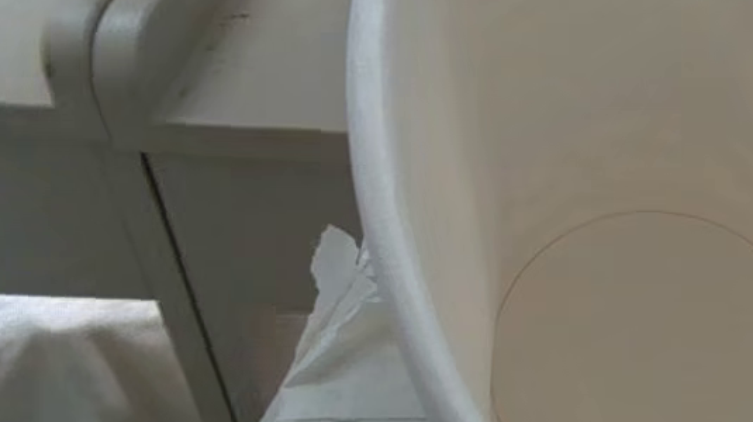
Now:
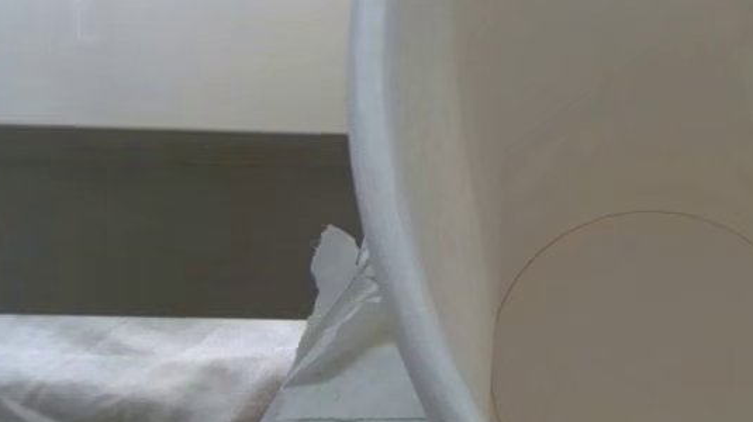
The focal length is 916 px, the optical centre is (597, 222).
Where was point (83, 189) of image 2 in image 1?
out of view
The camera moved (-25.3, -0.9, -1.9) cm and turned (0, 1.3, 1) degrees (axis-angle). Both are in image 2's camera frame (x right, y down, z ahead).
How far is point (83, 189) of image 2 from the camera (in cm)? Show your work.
Match in image 1: out of view, so can't triangulate
Depth by eye ≈ 31.6 cm
